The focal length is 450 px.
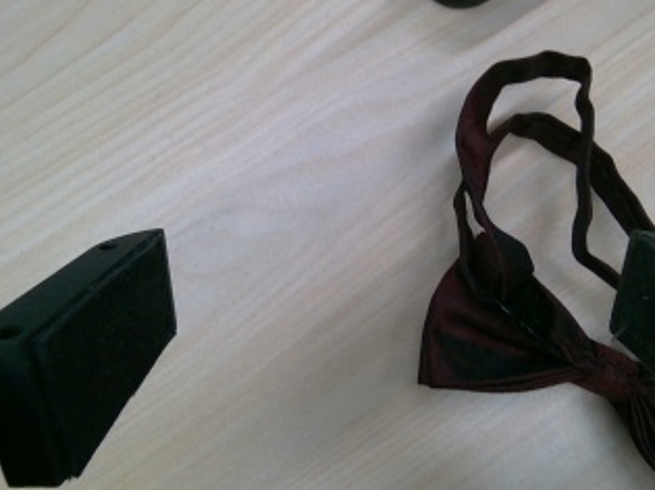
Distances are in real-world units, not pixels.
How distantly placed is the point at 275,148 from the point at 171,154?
0.140ft

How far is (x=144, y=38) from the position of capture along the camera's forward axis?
0.197 metres

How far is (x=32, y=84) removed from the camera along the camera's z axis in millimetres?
200

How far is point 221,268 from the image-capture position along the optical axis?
0.176 m

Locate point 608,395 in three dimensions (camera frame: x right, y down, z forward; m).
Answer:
(0.095, 0.051, 0.144)

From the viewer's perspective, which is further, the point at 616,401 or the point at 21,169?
the point at 21,169

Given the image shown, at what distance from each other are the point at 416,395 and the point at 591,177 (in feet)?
0.338

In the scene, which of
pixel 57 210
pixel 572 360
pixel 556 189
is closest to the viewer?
pixel 572 360

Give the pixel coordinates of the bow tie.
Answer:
(502,339)

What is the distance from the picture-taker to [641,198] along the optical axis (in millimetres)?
162

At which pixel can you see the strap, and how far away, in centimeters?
[533,129], 16.6 centimeters

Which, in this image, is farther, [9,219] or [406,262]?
[9,219]

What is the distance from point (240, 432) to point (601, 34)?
21.0 cm

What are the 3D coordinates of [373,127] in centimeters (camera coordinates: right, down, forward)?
(1.9, -4.7, 17.9)

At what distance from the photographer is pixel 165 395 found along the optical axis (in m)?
0.170

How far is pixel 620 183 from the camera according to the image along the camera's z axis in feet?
0.496

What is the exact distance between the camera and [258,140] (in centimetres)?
18.3

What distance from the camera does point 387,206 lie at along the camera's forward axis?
0.173 meters

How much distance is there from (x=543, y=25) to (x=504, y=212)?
81 millimetres
